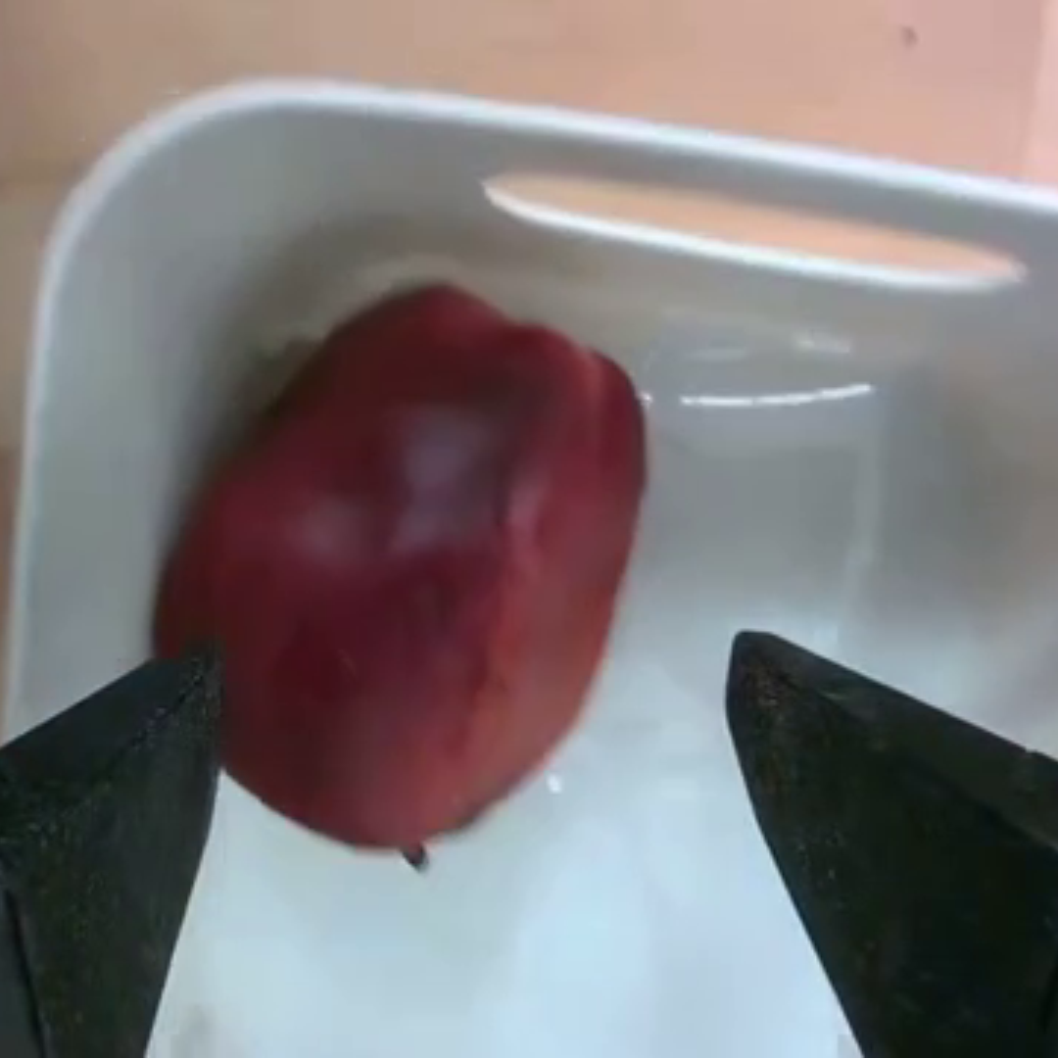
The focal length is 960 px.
[request] What depth does the camera see the white tray at?
[reply] 163 mm
[request] I'm about to grab the dark red fruit. How wide is it?
[reply] 67 mm
[request] Measure the straight-line distance from the white tray located at (1003, 589) to the dark red fruit located at (412, 601).
[reply] 110 mm
[request] Depth estimate for the dark red fruit, please.
[reply] 121 mm
